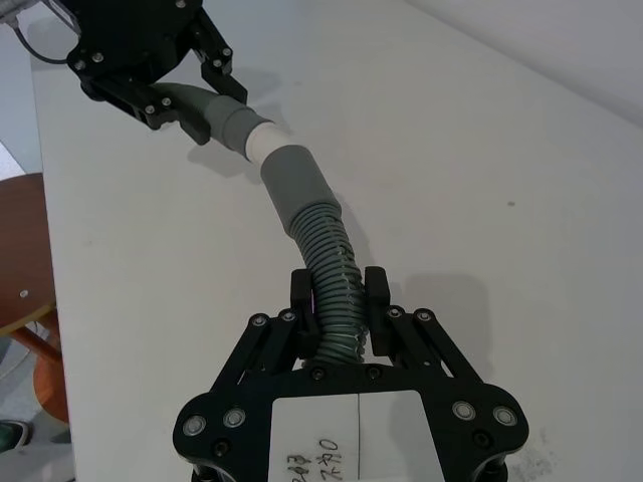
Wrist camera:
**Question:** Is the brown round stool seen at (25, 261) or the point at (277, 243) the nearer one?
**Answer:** The point at (277, 243).

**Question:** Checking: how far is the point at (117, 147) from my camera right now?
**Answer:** 40.3 centimetres.

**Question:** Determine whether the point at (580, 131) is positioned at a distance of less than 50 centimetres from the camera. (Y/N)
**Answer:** Y.

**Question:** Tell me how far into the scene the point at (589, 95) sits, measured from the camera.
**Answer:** 35.5 centimetres.

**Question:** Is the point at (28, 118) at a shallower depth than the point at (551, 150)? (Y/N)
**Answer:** N.

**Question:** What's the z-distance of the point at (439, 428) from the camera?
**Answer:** 10.3 centimetres.

